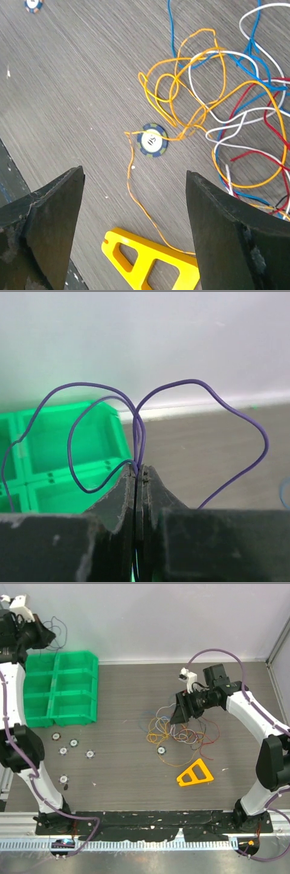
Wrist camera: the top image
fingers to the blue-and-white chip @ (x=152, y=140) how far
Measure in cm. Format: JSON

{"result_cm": 16.0}

